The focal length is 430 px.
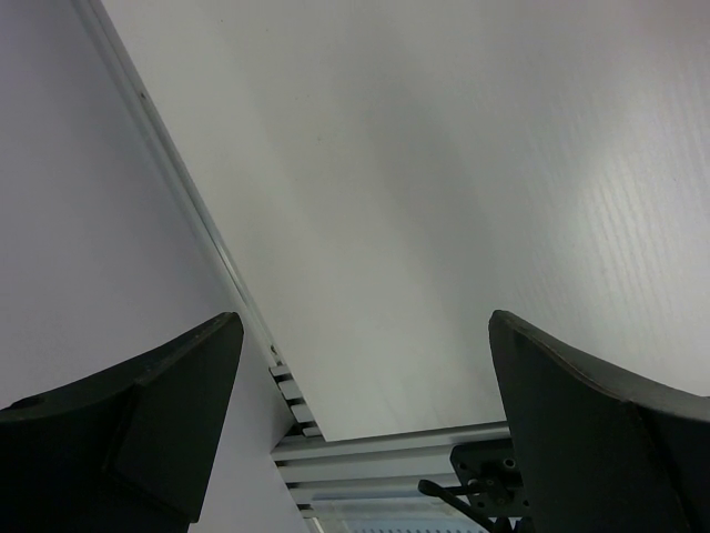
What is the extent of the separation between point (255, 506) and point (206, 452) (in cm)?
39.2

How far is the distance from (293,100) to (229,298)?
229 millimetres

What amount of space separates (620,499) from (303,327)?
0.338 meters

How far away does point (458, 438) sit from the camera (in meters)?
0.369

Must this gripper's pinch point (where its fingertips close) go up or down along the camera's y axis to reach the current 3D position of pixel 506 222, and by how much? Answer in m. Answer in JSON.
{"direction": "up", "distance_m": 0.049}

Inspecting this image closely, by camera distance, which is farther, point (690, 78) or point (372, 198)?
point (372, 198)

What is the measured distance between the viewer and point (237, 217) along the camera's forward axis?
384 mm

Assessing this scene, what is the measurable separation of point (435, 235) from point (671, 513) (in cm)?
26.0

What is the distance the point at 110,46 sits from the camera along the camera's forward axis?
0.406 metres

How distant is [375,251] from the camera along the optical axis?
0.340 m

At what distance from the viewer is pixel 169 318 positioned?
0.425m

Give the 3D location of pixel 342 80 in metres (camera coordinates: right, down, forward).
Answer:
(-0.013, -0.132, 0.305)

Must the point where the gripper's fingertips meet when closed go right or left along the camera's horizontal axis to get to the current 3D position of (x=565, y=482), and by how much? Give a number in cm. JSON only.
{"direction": "right", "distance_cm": 4.3}

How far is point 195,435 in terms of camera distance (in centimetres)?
11.1

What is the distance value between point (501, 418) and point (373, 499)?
0.570ft

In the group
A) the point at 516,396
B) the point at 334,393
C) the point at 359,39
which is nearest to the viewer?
the point at 516,396

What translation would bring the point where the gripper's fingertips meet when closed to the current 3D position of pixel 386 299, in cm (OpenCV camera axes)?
(2.0, 0.7, 20.2)

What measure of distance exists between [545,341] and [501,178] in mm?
197

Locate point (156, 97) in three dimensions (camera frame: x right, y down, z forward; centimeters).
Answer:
(-17.8, -14.8, 37.5)

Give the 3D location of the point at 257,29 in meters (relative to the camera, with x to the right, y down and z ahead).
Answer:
(-0.076, -0.175, 0.317)

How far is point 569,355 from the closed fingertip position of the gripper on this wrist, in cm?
6.9

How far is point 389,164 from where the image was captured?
0.312 metres

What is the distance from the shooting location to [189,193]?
16.70 inches

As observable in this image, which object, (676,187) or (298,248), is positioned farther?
(298,248)

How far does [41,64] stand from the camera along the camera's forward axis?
0.386m

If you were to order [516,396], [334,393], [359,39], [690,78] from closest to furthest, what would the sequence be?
[516,396] → [690,78] → [359,39] → [334,393]

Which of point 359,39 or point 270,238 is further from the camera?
point 270,238
